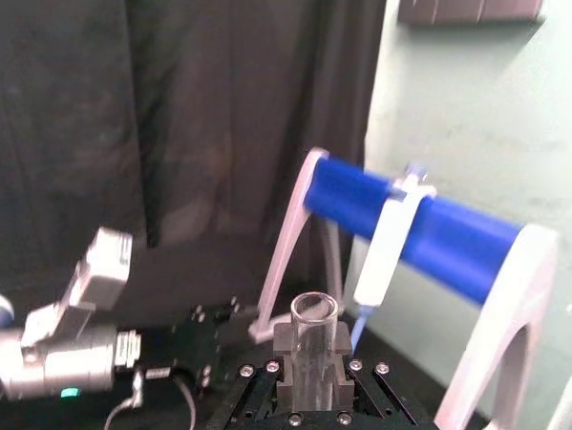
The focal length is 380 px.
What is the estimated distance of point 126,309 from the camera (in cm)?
59.9

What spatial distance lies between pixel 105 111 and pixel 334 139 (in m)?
0.47

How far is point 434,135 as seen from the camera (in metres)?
0.78

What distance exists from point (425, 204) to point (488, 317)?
112 mm

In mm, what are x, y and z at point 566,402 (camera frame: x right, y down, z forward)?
(203, 136, 272)

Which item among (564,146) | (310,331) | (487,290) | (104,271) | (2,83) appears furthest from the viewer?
(564,146)

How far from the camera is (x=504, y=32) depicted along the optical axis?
64.0 cm

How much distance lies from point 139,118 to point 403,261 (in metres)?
0.54

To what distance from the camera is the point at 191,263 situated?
29.46 inches

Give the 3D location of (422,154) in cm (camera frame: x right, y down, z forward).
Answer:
(29.2, -13.0, 80.4)

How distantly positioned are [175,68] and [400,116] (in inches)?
19.02

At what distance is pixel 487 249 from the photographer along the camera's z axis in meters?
0.31

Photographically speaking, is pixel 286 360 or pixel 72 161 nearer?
pixel 286 360

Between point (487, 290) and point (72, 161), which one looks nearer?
point (487, 290)

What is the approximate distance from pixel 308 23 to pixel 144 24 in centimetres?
31.8

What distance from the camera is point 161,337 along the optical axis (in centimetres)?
36.4

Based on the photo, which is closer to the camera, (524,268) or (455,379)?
(524,268)

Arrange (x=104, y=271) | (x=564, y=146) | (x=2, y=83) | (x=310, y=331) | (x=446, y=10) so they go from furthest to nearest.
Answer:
(x=446, y=10) → (x=564, y=146) → (x=2, y=83) → (x=104, y=271) → (x=310, y=331)

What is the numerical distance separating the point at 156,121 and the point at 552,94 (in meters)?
0.68

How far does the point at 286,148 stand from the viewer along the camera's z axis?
2.746 feet

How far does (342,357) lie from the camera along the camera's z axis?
0.468 ft

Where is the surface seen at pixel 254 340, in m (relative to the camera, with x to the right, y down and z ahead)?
(-0.046, 0.184, 0.549)

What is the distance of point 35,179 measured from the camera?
0.62 meters
